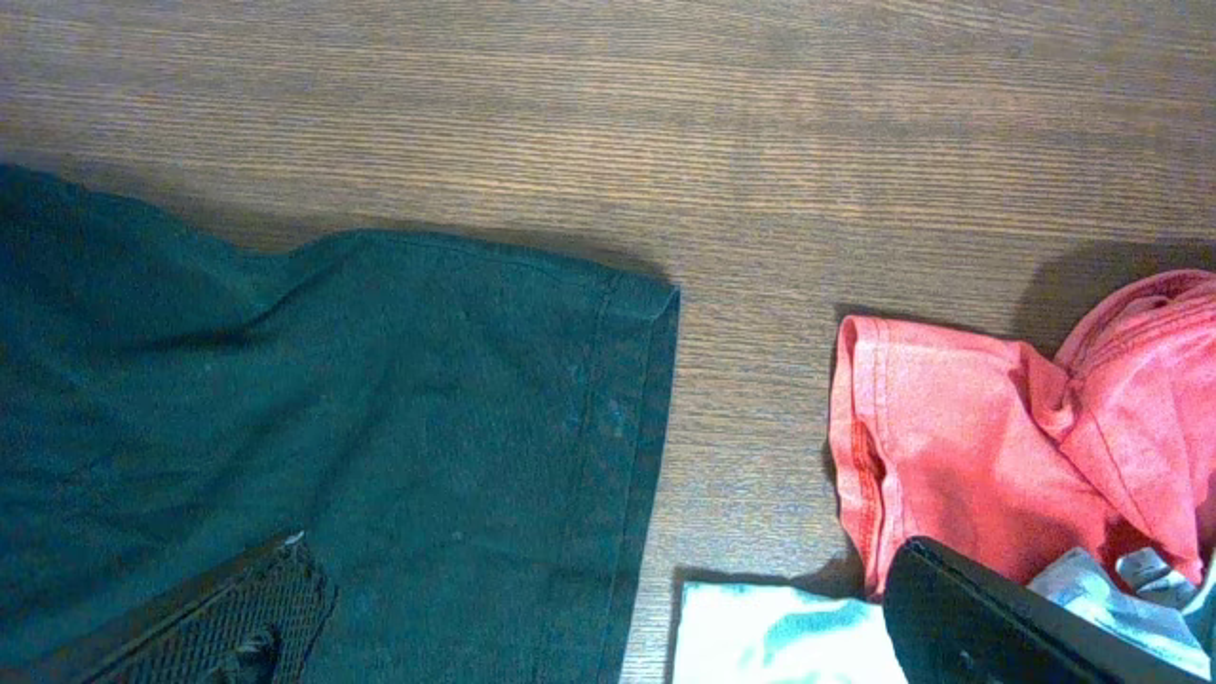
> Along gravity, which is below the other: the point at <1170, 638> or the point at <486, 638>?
point at <486, 638>
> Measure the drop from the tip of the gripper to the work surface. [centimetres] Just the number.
16.0
